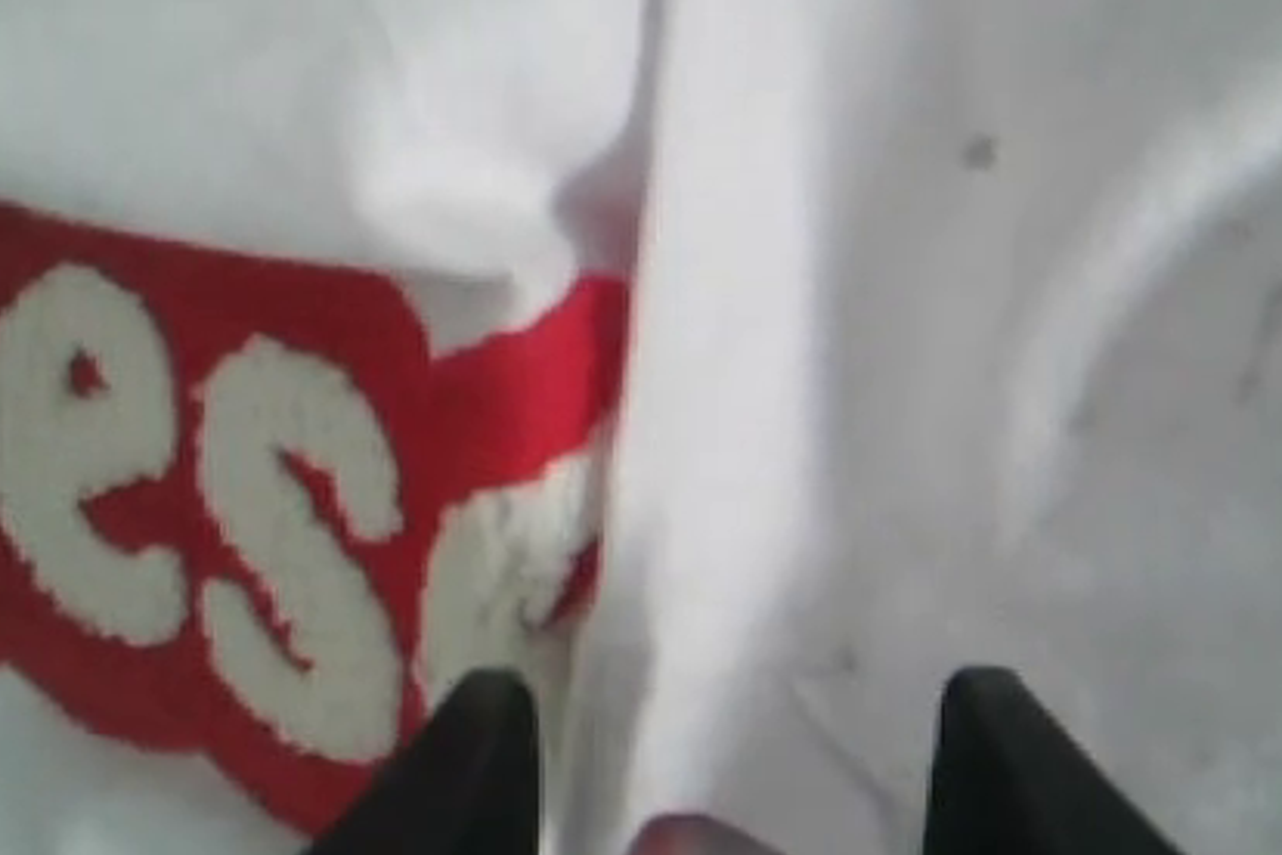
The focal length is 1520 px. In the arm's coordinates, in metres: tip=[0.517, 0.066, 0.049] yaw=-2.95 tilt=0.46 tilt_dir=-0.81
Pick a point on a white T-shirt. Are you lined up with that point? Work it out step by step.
White T-shirt: at (1076, 156)
Where the gripper would land: (832, 691)
Gap right in the image ≈ 0.024 m
Gap up in the image ≈ 0.055 m
Image right, in the arm's axes = (cos(yaw), sin(yaw)) = (cos(-2.95), sin(-2.95)) = (-0.982, -0.190)
Image up, in the arm's axes = (-sin(yaw), cos(yaw)) = (0.190, -0.982)
Move = gap right × image right + gap up × image up = 0.024 × (-0.982, -0.190) + 0.055 × (0.190, -0.982) = (-0.013, -0.059) m
Target = tip + move = (0.517, 0.066) + (-0.013, -0.059) = (0.504, 0.007) m
Distance to move = √((-0.013)² + (-0.059)²) = 0.060 m
Lined up (within 0.02 m)? 0.060 ≥ 0.02, so no
